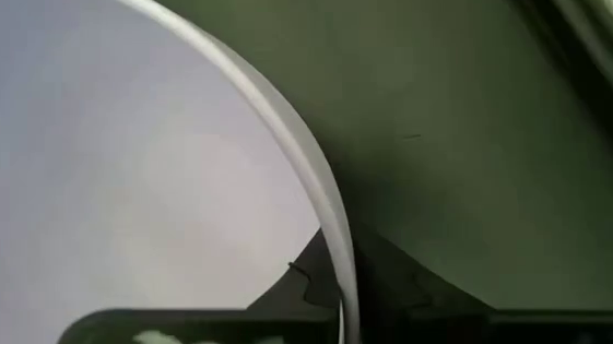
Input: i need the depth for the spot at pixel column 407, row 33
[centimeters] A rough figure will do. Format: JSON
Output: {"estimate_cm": 22}
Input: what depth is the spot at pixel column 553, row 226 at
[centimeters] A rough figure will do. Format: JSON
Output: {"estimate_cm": 20}
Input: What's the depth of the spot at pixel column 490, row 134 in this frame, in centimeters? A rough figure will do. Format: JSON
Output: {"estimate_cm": 21}
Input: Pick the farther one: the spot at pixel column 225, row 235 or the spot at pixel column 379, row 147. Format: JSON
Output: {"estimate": "spot at pixel column 379, row 147"}
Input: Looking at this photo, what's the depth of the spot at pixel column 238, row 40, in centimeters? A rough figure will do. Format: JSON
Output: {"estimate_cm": 24}
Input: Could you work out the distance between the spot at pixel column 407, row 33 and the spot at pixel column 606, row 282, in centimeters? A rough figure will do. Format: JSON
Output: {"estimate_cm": 19}
